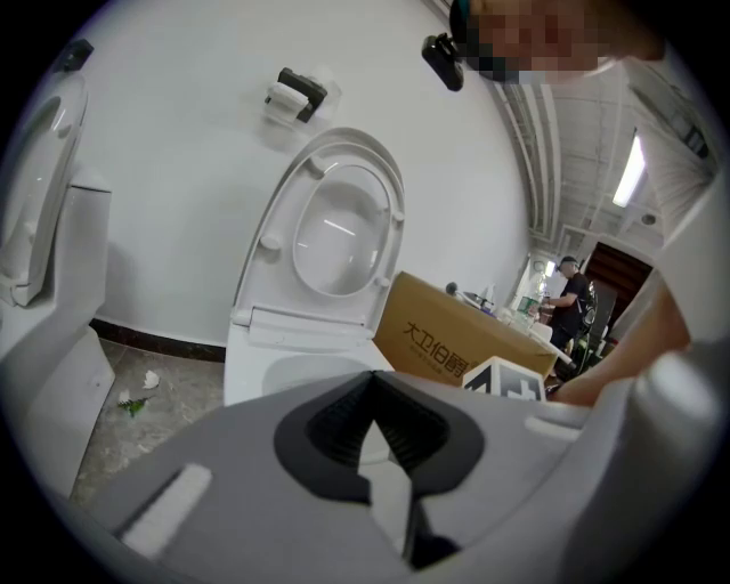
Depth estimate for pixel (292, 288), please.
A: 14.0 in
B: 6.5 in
A
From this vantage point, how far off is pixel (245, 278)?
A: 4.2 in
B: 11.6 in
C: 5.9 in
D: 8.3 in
B
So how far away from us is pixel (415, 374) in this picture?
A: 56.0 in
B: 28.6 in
B
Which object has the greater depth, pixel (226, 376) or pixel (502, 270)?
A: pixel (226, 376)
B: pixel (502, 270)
B
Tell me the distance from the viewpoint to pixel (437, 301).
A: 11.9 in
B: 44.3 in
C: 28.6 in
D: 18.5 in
C
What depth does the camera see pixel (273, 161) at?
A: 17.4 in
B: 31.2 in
A
